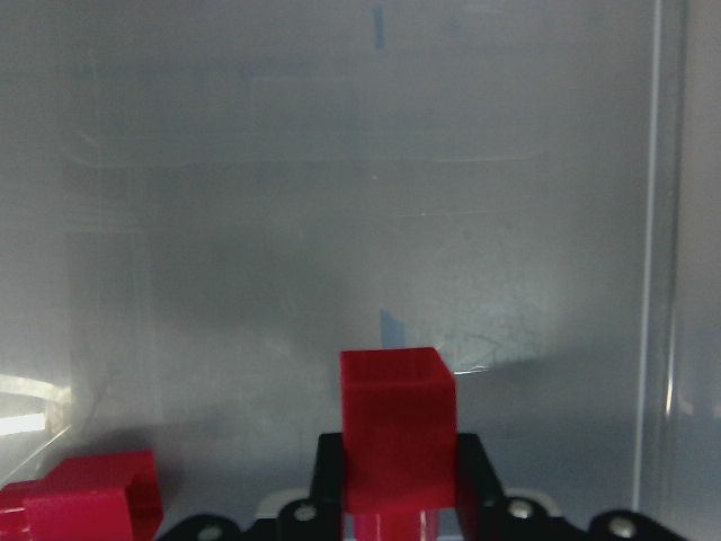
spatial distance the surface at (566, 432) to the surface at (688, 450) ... 0.05 m
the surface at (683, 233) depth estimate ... 0.22 m
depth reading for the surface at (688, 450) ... 0.22 m
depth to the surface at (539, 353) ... 0.22 m
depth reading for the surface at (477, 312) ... 0.22 m
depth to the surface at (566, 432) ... 0.23 m
